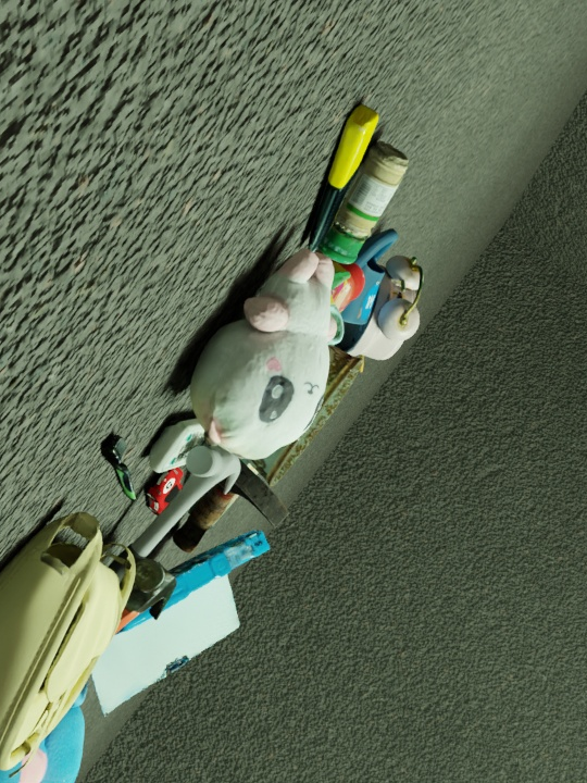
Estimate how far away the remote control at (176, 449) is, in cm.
91.8
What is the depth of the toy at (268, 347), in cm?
82.0
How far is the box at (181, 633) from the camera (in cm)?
115.8
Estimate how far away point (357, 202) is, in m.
0.875
